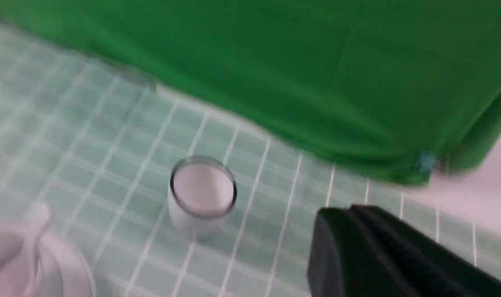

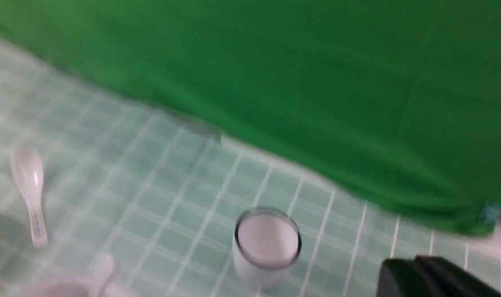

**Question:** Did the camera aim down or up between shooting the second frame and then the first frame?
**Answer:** down

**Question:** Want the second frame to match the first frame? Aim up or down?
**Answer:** down

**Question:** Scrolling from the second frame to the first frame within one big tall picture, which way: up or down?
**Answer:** down

